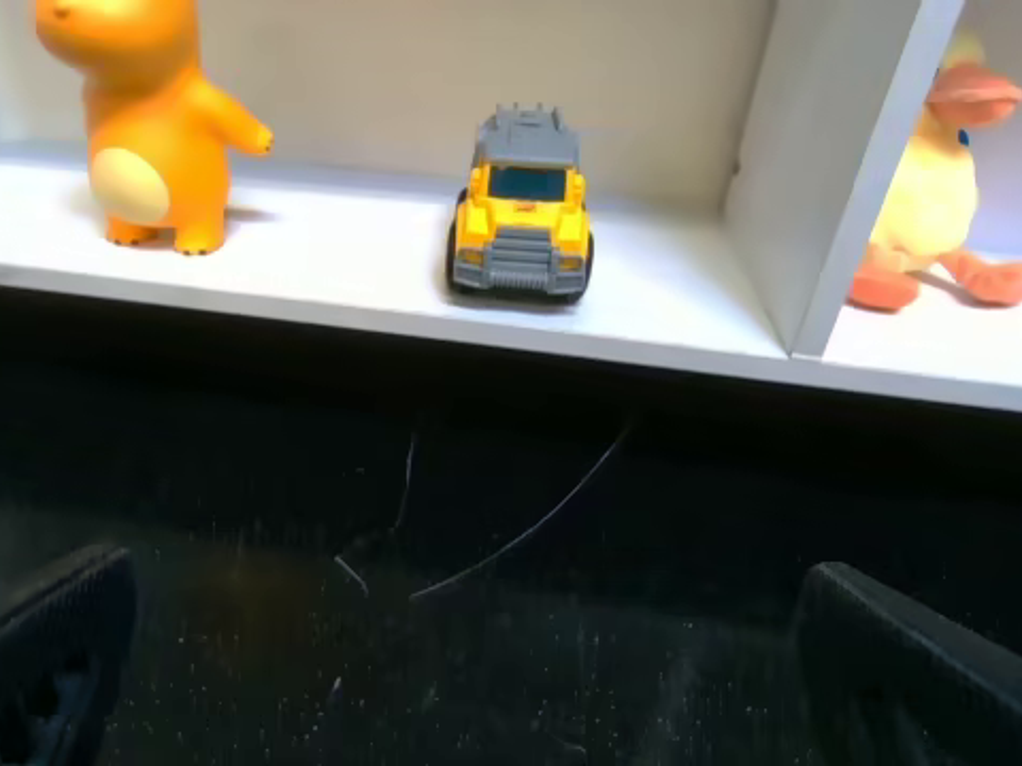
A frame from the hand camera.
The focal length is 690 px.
(1) Would a line sliding down from the top of the photo reach the yellow toy truck before the orange toy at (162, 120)?
Solution: No
(2) Which direction, right or left as seen by the camera, moves the yellow plush duck horizontally farther from the orange toy?
Solution: Right
(3) Wiping the photo from its right edge toward its left edge, which gets reached sooner, the yellow toy truck or the orange toy?
Solution: The yellow toy truck
(4) Would the claim 'the yellow toy truck sits to the left of the yellow plush duck from the camera's view' be accurate?
Solution: Yes
